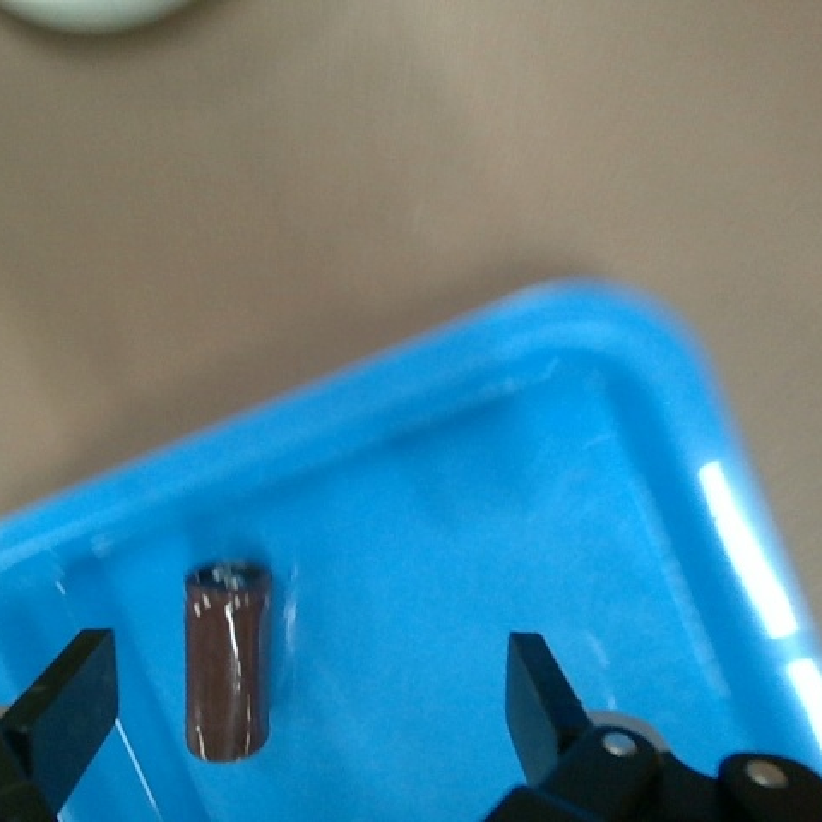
Pulling the dark brown electrolytic capacitor to centre it in the picture: is the trailing edge its left or right side? -> Left
Suppose the picture is rotated 270 degrees clockwise. Is the dark brown electrolytic capacitor then in the top or bottom half? -> Bottom
